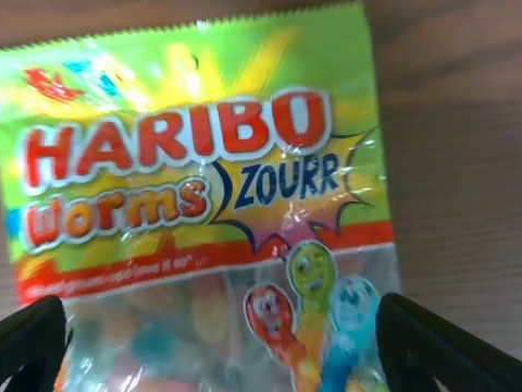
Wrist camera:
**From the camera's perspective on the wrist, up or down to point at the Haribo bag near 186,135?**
up

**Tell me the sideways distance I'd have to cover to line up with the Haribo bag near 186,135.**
left: 1.0 centimetres

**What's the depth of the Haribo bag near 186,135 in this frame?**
approximately 11.9 centimetres

